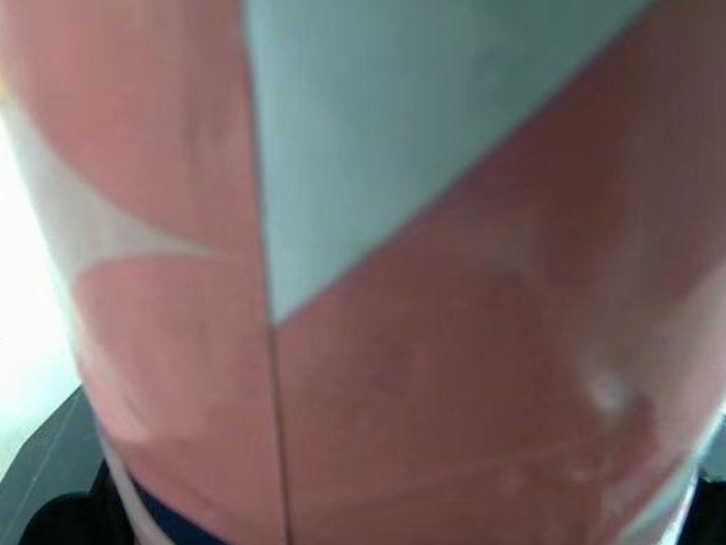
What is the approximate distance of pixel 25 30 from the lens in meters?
0.05

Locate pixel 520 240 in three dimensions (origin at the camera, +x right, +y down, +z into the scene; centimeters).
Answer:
(1.5, -0.3, 5.3)

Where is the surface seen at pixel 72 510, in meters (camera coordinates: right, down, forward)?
(-0.034, 0.028, 0.063)

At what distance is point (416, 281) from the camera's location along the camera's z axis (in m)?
0.05

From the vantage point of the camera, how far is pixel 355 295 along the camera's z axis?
5.3cm

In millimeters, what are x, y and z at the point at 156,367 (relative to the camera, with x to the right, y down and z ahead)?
(-23, 11, 60)

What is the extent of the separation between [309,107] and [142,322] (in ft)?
0.10

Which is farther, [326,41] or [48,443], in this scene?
[48,443]

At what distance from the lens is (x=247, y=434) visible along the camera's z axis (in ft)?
0.20

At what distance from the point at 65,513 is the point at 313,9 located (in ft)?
0.20

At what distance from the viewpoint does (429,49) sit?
4.8 centimetres

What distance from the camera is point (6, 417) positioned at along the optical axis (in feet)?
0.36

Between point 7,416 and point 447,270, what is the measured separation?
0.347 feet

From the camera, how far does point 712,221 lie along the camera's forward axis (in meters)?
0.06

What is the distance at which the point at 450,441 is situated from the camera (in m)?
0.06

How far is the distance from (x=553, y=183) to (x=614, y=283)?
0.044 feet

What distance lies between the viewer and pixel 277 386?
0.186ft
